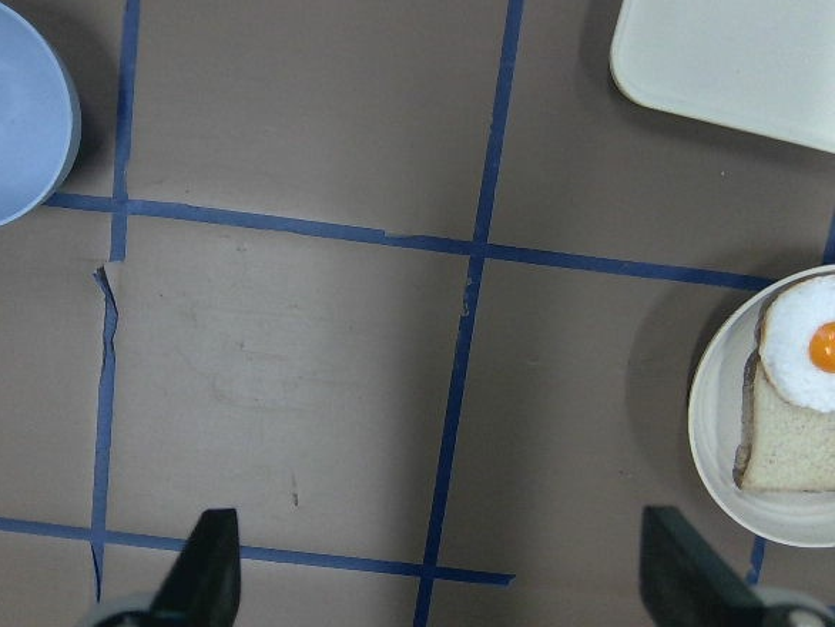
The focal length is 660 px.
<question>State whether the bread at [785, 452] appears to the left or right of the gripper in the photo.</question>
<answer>right</answer>
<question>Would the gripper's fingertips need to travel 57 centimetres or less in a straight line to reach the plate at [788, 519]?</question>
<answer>yes</answer>
